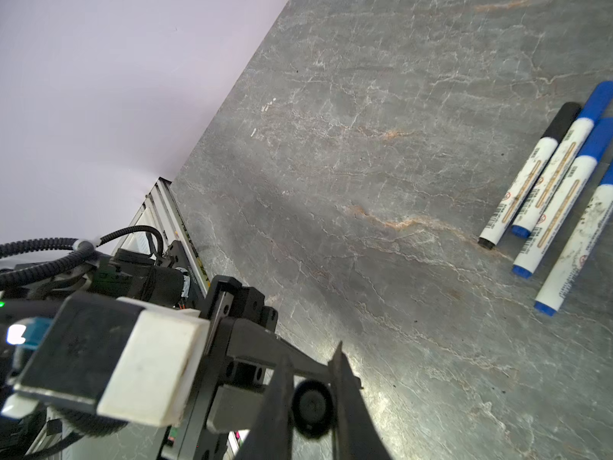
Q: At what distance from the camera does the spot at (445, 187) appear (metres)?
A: 0.268m
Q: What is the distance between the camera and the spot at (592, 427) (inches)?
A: 7.0in
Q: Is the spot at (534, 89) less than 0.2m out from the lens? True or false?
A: False
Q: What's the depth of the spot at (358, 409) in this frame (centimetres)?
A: 6.6cm
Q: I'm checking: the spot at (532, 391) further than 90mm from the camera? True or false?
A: True
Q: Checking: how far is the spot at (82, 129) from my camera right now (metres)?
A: 0.518m
